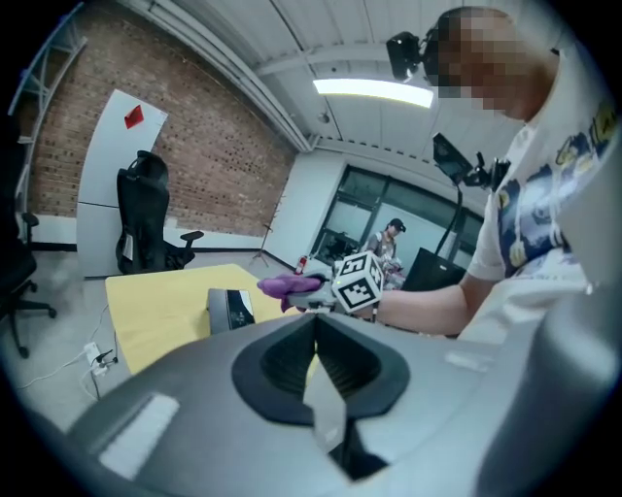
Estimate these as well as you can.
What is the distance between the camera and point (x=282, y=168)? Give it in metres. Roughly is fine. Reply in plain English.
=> Somewhere near 2.8 meters.
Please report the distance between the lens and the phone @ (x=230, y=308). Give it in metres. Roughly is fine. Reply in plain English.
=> Depth: 0.3 meters.
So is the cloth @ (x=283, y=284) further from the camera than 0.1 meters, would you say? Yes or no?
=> yes
